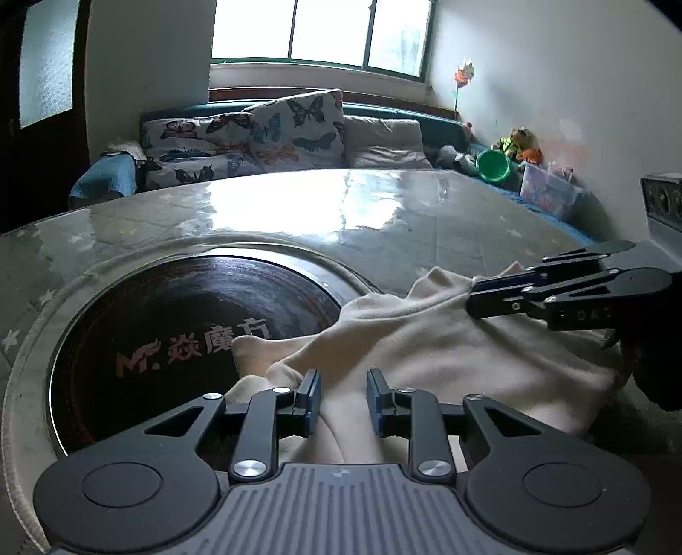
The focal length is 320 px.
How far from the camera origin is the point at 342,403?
0.522 feet

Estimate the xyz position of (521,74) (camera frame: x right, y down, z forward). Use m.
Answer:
(1.355, -1.719, 1.662)

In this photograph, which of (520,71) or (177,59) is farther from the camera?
(520,71)

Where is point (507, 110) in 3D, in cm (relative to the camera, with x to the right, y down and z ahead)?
(129.0, -149.5, 191.1)

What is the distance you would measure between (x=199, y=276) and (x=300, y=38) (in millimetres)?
2786

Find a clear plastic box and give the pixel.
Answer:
(550, 188)

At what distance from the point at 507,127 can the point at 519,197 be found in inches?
28.87

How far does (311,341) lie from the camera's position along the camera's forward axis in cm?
18.6

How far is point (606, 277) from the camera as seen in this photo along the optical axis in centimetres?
14.8

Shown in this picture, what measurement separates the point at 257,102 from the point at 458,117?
182.3 centimetres

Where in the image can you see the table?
[426, 222]

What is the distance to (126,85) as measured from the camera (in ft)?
3.810

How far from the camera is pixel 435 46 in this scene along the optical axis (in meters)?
2.282

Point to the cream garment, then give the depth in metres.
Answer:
(426,341), 0.196 metres

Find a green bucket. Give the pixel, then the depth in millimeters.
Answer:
(494,164), 1898 millimeters

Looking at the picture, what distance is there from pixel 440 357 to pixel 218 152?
1.645 meters

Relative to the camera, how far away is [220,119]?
139.8cm

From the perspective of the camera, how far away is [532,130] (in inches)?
70.00

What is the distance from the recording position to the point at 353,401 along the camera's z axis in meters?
0.161

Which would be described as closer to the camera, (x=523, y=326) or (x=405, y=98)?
(x=523, y=326)

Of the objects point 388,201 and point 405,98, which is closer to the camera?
point 388,201
